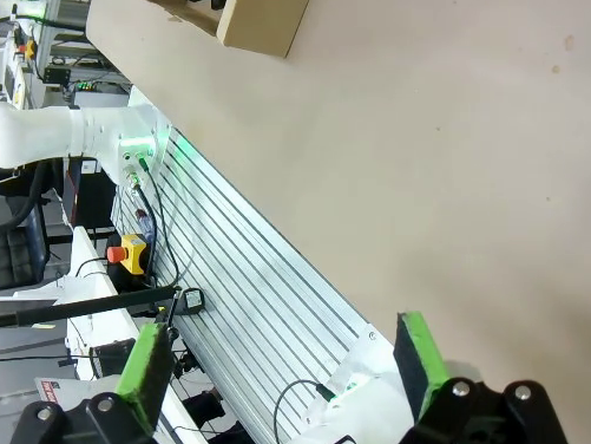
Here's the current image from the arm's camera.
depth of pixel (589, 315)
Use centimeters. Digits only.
24.7
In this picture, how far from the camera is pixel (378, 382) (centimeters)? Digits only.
51.1
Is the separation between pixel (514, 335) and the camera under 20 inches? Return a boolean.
true
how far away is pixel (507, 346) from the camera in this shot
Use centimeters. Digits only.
29.3
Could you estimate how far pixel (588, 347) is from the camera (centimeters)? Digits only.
24.7
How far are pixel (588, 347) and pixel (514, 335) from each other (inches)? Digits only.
2.4
